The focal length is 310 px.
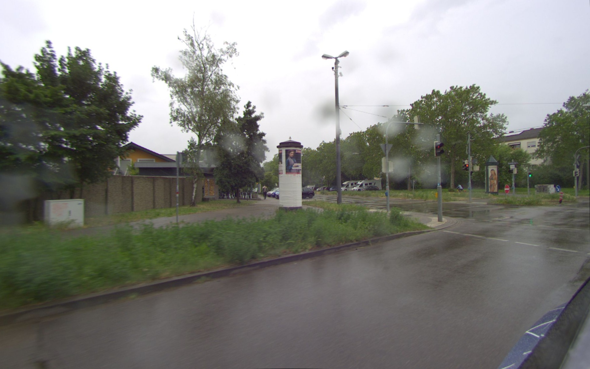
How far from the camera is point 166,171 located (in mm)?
32473

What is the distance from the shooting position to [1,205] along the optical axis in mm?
13501

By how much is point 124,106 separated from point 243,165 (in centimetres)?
1166

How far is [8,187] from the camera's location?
11.8 m

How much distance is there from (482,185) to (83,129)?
74.6 m

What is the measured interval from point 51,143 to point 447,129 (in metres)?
46.4

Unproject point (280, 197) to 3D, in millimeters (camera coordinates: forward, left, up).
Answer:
(18820, 641, -1000)

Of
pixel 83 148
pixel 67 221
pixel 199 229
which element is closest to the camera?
pixel 199 229

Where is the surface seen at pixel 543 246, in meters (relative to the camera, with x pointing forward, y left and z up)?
(7.05, -5.84, -1.45)

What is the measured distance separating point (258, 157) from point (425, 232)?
63.4 feet

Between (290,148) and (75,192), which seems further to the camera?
(290,148)

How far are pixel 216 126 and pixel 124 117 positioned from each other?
8.07 m

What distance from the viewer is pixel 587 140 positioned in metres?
40.5

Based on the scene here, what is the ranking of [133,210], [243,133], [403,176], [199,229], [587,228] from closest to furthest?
[199,229]
[587,228]
[133,210]
[243,133]
[403,176]

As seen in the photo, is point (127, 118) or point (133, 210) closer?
point (127, 118)

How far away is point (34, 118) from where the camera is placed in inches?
456

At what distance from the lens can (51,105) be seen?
41.1 feet

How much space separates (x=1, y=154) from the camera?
11.5m

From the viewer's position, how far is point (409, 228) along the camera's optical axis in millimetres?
8999

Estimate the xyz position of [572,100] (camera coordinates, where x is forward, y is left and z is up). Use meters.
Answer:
(43.68, -40.27, 11.13)

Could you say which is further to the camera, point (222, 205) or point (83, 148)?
point (222, 205)

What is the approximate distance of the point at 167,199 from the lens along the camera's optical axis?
23843 millimetres

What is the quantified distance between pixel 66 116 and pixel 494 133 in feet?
176
